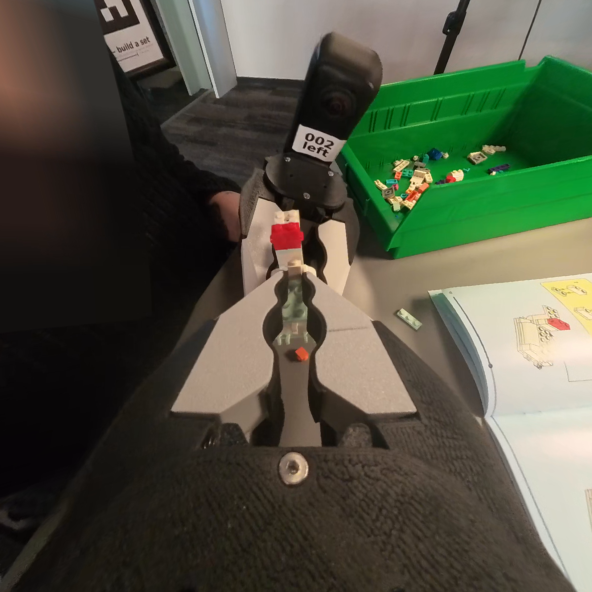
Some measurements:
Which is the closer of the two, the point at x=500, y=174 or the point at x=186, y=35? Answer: the point at x=500, y=174
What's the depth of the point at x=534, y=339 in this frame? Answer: 20.0 centimeters
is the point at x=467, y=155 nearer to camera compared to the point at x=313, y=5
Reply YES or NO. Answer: YES
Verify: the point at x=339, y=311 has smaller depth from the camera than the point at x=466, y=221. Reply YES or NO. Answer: YES
